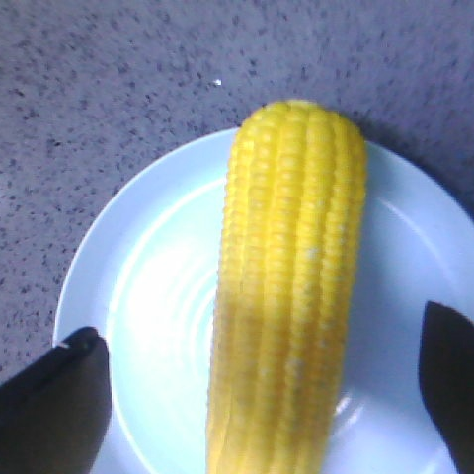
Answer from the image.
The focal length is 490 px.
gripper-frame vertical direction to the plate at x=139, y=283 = Down
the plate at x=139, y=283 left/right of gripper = Left
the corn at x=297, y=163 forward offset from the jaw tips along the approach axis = 0.05m
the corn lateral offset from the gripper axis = Right: 0.01m
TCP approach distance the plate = 0.10m
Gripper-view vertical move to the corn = Up
